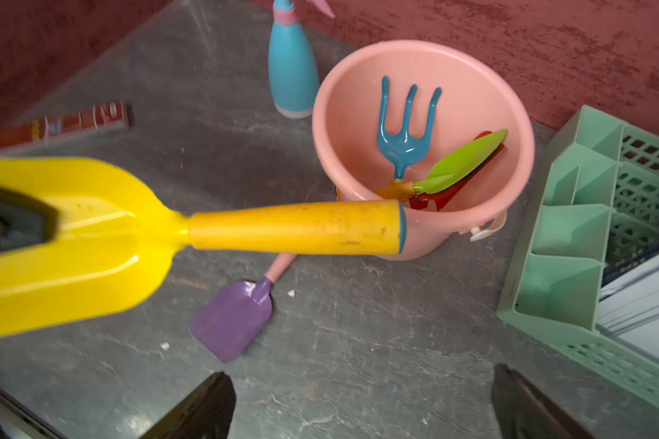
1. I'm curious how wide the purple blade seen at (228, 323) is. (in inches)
Roughly 2.8 in.
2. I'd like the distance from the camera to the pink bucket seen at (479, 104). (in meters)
0.319 m, roughly.
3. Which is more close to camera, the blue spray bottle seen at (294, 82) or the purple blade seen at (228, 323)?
The nearer one is the purple blade.
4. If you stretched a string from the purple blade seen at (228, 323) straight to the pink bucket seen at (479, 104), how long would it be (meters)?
About 0.387 m apart.
